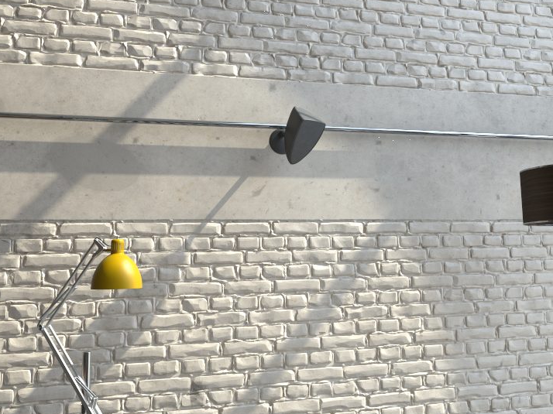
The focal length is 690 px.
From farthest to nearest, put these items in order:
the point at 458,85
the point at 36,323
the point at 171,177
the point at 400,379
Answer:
the point at 458,85 → the point at 400,379 → the point at 171,177 → the point at 36,323

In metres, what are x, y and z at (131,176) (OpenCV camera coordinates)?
(-0.74, -0.16, 3.54)

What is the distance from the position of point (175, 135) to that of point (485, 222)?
1892 millimetres

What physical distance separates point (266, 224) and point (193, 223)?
39 centimetres

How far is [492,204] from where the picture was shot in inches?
160

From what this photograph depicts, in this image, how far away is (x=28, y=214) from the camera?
11.1 ft

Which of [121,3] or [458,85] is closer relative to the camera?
[121,3]

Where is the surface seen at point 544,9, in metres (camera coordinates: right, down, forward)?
(1.74, -1.28, 4.31)

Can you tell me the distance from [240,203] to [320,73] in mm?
881

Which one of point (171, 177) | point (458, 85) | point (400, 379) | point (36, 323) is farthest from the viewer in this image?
point (458, 85)

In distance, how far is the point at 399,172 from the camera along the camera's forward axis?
12.9 feet

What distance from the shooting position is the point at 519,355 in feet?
13.3

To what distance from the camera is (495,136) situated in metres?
4.07

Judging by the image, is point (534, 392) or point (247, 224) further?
point (534, 392)

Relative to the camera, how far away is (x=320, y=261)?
377 cm

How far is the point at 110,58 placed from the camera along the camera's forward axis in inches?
140

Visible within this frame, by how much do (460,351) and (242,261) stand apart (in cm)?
137

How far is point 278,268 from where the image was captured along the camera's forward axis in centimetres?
370

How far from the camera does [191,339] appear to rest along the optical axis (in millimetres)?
3552

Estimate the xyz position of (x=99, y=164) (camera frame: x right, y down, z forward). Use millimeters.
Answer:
(-894, -218, 3500)

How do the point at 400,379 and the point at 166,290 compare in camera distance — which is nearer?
the point at 166,290

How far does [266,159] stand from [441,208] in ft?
3.56

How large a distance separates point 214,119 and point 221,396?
1.43 meters
